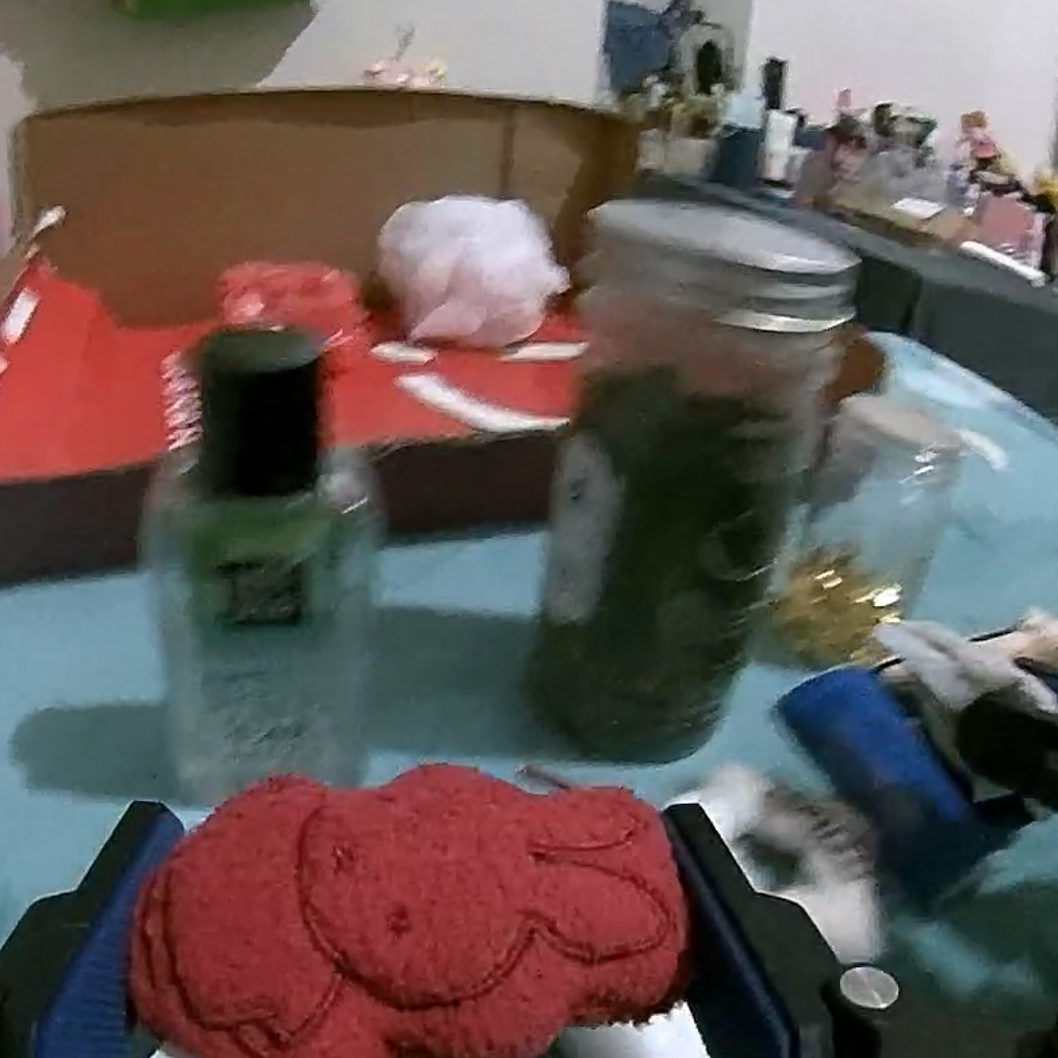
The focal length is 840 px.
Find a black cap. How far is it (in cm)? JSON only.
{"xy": [256, 371], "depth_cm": 13.1}
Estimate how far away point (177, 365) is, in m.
0.40
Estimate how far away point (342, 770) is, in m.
0.18
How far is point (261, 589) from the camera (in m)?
0.15
